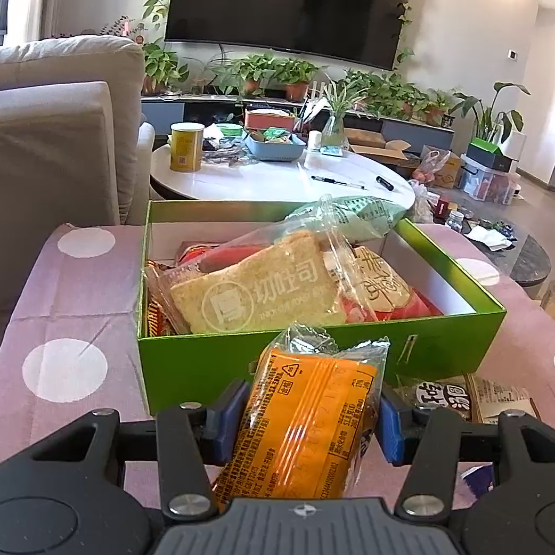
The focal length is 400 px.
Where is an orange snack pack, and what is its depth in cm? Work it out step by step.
Location: (309, 411)
Edges: (247, 404), (362, 441)
Apparent size = √((362 - 247)² + (441 - 404)²) = 121 px
Actual size ≈ 3.8 cm
Distance from the camera = focal length · actual size / apparent size = 400 · 3.8 / 121 = 12.6 cm
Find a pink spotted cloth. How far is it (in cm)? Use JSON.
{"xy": [81, 298], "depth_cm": 33.0}
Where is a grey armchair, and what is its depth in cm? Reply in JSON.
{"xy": [1, 144], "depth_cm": 37.3}
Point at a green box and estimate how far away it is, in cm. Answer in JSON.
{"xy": [194, 366], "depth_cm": 23.0}
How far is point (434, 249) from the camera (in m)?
0.39
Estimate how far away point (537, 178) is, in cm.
392.5
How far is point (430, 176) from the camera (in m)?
2.66
